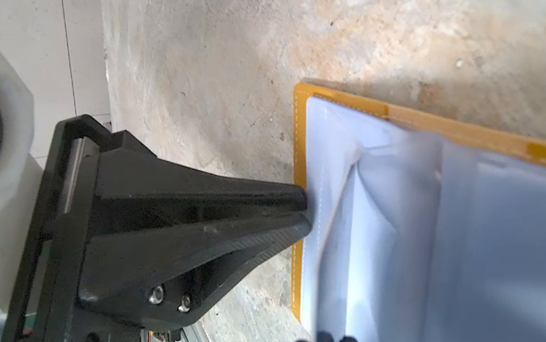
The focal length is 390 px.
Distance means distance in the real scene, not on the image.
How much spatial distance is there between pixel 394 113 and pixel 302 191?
0.186 feet

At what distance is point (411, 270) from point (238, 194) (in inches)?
2.75

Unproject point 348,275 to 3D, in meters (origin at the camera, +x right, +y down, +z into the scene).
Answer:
(0.028, 0.035, 0.140)

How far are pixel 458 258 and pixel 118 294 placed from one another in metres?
0.108

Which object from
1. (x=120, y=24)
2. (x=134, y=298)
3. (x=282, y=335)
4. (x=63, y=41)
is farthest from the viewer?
(x=63, y=41)

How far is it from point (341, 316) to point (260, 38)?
0.121 metres

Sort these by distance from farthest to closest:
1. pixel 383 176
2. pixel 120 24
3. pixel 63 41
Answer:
pixel 63 41 > pixel 120 24 > pixel 383 176

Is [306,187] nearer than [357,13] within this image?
No

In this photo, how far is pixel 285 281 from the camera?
0.208m

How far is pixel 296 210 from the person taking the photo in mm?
159

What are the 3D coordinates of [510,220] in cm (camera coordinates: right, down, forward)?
(5.7, 1.1, 8.9)

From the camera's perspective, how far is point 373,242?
128 millimetres

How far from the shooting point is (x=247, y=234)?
0.149 metres

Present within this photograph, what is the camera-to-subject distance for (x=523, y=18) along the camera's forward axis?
0.080 m

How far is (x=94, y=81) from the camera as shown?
2.234 ft

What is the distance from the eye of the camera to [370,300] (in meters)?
0.131

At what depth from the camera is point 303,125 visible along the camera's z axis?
162 millimetres

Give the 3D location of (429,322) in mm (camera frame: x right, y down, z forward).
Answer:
(48, 42, 116)

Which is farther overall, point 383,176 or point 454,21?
point 383,176

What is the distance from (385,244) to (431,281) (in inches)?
0.67

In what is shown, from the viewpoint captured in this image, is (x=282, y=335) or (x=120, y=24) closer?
(x=282, y=335)

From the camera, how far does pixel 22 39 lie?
2.016ft

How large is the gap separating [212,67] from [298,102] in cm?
10.2
